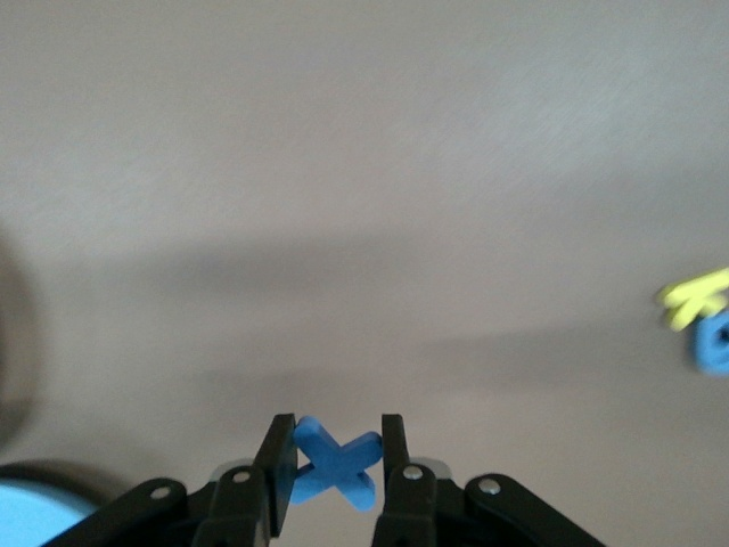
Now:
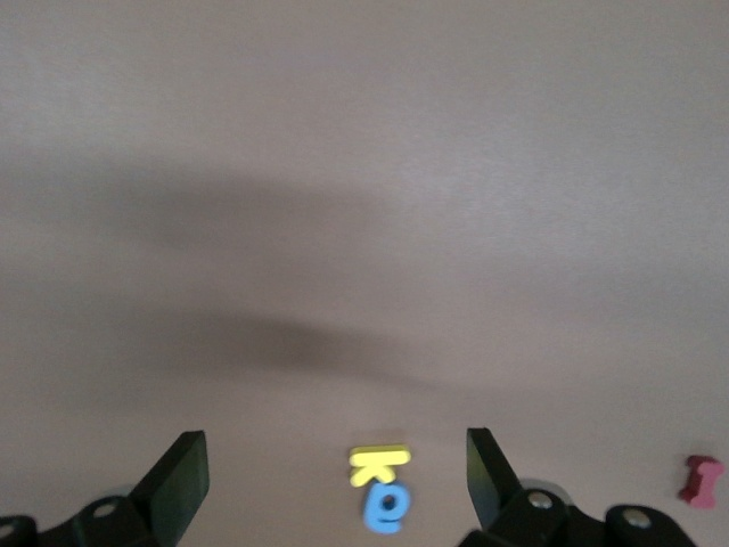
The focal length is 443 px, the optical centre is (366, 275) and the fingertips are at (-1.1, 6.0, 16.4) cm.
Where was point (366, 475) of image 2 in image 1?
[691, 310]
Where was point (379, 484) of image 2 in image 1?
[706, 320]
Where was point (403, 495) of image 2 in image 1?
out of view
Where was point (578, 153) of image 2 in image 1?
out of view
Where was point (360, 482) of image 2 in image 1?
[685, 321]
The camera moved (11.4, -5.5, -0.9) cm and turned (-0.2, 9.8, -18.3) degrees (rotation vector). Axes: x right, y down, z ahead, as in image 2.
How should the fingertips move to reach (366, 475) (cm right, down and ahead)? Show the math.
In image 1: (691, 310)
Lens distortion: small
With the camera's turn undone = (691, 310) rotated by (0.2, -9.8, 18.3) degrees = (564, 385)
Parallax in x = 564 - 366 = 198 px
Pixels from centre = 564 - 366 = 198 px
Depth = (focal length × move right - pixels from centre × move ahead) / parallax = (443 × 11.4 - 198 × (-0.9)) / 198 = (5050.2 - (-178.2)) / 198 = 5228.4 / 198 = 26.4 cm
Right of the camera = (x - centre x) × depth / focal length = (366 - 366) × 26.4 / 443 = 0.0 cm
Down from the camera = (y - centre y) × depth / focal length = (475 - 275) × 26.4 / 443 = 11.9 cm
From the fingertips = (right, down, depth) - fingertips = (0.0, 11.9, 26.4) - (-1.1, 6.0, 16.4) = (1.1, 5.9, 10.0) cm
Would closing now pinch that exact spot? no
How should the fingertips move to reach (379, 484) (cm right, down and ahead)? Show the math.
In image 1: (706, 320)
Lens distortion: small
With the camera's turn undone = (706, 320) rotated by (0.2, -9.8, 18.3) degrees = (573, 397)
Parallax in x = 573 - 379 = 194 px
Pixels from centre = 573 - 366 = 207 px
Depth = (focal length × move right - pixels from centre × move ahead) / parallax = (443 × 11.4 - 207 × (-0.9)) / 194 = (5050.2 - (-186.3)) / 194 = 5236.5 / 194 = 27.0 cm
Right of the camera ≈ 0.8 cm
Down from the camera ≈ 12.9 cm
From the fingertips = (right, down, depth) - fingertips = (0.8, 12.9, 27.0) - (-1.1, 6.0, 16.4) = (1.9, 6.9, 10.6) cm
Would closing now pinch that exact spot? no
